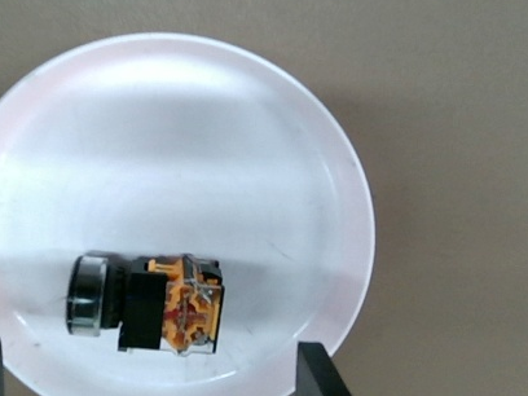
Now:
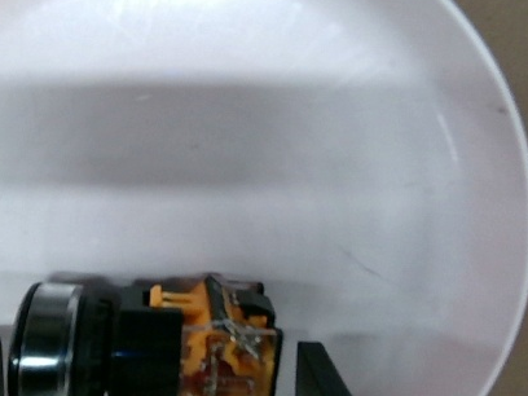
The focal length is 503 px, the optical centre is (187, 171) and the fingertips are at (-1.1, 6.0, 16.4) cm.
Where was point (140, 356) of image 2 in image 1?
[142, 299]
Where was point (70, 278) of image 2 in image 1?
[100, 254]
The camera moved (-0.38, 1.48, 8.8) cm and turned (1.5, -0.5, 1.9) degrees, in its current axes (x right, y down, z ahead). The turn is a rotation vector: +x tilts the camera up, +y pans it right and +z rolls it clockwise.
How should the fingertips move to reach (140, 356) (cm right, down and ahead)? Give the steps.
In image 1: (142, 299)
Lens distortion: small
With the camera's turn undone = (142, 299) rotated by (-1.5, 0.5, -1.9) degrees = (151, 314)
Disparity in y = 314 - 356 = -42 px
Pixels from centre = 314 - 171 = 143 px
Depth = (focal length × move down - pixels from centre × move ahead) / disparity = (503 × 1.48 - 143 × 8.8) / (-42) = (744.44 - 1258.4) / (-42) = -513.96 / (-42) = 12.2 cm
Right of the camera = (x - centre x) × depth / focal length = (140 - 187) × 12.2 / 503 = -1.1 cm
Down from the camera = (y - centre y) × depth / focal length = (356 - 171) × 12.2 / 503 = 4.5 cm
Offset = (right, down, depth) - fingertips = (-1.1, 4.5, 12.2) - (-1.1, 6.0, 16.4) = (0.0, -1.5, -4.2) cm
Between the fingers? no
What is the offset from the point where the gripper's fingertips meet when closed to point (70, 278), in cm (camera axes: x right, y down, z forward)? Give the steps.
In image 1: (100, 254)
Lens distortion: small
With the camera's turn undone = (100, 254) rotated by (-1.5, 0.5, -1.9) degrees = (107, 270)
Disparity in x = 107 - 70 = 37 px
Pixels from centre = 107 - 187 = -80 px
Depth = (focal length × move right - pixels from centre × move ahead) / disparity = (503 × (-0.38) - (-80) × 8.8) / 37 = (-191.14 - (-704)) / 37 = 512.86 / 37 = 13.9 cm
Right of the camera = (x - centre x) × depth / focal length = (70 - 187) × 13.9 / 503 = -3.2 cm
Down from the camera = (y - centre y) × depth / focal length = (278 - 171) × 13.9 / 503 = 3.0 cm
Offset = (right, down, depth) - fingertips = (-3.2, 3.0, 13.9) - (-1.1, 6.0, 16.4) = (-2.1, -3.0, -2.5) cm
Between the fingers? no
